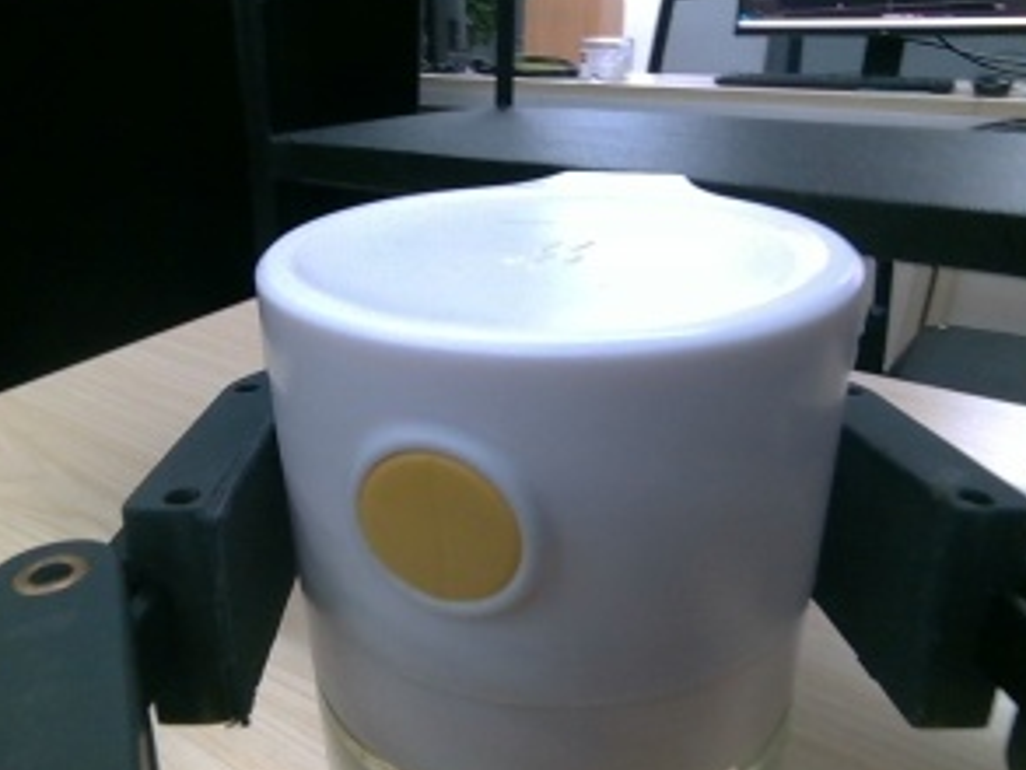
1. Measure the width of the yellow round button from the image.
Close to 1.4 cm.
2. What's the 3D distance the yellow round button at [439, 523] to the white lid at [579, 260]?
About 2.8 cm, straight-line.
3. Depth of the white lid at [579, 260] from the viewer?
Close to 7.2 cm.
